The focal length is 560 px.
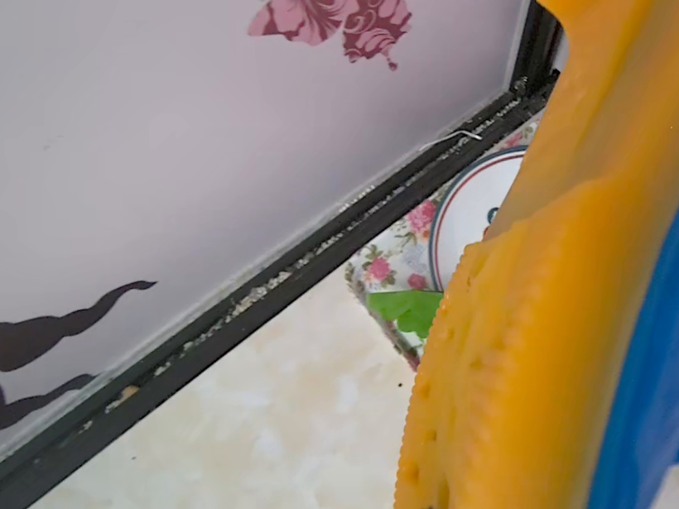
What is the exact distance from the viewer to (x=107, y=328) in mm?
435

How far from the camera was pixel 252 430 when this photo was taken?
40.2cm

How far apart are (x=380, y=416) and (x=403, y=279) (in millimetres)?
98

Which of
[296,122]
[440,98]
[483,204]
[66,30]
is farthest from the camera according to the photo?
[440,98]

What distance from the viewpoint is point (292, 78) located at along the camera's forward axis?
1.230 ft

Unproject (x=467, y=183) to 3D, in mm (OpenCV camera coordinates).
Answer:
(112, -57, 461)

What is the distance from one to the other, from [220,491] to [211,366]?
8.0cm

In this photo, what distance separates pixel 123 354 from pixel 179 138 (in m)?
0.183

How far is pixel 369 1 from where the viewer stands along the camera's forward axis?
368 millimetres

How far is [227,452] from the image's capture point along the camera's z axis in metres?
0.397

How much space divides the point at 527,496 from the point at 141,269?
381 millimetres

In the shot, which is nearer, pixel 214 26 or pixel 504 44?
pixel 214 26

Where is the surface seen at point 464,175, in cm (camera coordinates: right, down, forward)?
(11.0, -6.4, 46.6)

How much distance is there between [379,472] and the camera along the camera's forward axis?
0.379m

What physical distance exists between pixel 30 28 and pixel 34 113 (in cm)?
4.1

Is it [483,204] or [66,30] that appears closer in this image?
[66,30]

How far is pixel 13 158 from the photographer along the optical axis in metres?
0.304

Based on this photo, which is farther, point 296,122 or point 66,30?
point 296,122

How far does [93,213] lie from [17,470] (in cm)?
17.8

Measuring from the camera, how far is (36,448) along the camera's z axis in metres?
0.429

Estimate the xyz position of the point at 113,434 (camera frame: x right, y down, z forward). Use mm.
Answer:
(-139, 109, 412)

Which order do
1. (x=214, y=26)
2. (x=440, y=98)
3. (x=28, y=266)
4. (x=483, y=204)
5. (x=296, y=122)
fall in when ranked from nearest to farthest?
(x=214, y=26) < (x=28, y=266) < (x=296, y=122) < (x=483, y=204) < (x=440, y=98)

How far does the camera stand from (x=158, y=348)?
0.460 meters
